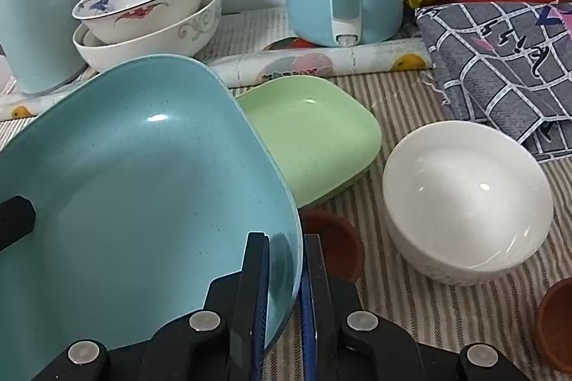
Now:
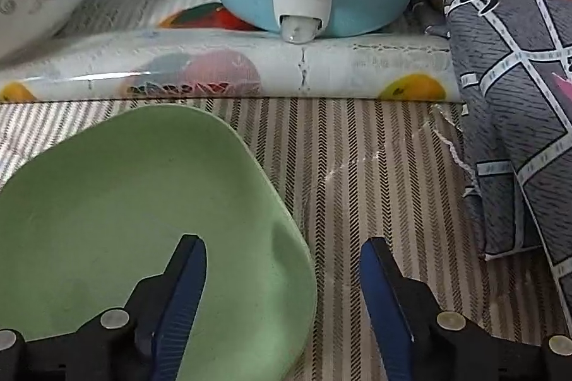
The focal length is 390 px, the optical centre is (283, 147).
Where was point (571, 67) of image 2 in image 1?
[483, 34]
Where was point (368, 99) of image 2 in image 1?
[386, 71]
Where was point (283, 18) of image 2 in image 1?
[338, 36]
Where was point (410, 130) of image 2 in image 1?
[410, 82]
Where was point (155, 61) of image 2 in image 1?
[275, 62]
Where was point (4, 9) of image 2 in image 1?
[181, 35]
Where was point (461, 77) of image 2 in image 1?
[428, 49]
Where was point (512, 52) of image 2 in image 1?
[447, 30]
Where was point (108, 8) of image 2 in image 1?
[222, 45]
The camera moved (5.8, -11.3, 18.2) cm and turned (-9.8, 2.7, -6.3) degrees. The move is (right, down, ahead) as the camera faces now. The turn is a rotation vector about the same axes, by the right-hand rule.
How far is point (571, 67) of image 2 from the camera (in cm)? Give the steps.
Match in image 1: (483, 34)
Lens distortion: too large to triangulate
Estimated depth ~ 15.4 cm
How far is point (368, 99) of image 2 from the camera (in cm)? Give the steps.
Match in image 1: (386, 71)
Lens distortion: small
Without the rotation = (386, 71) rotated by (9.8, -2.7, 6.3) degrees = (383, 12)
Parallax in y = 12 - 99 = -87 px
Pixels from centre = 12 - 147 = -135 px
Depth = (focal length * move down - pixels from centre * move ahead) / parallax = (390 * (-11.3) - (-135) * 18.2) / (-87) = (-4407 - (-2457)) / (-87) = -1950 / (-87) = 22.4 cm
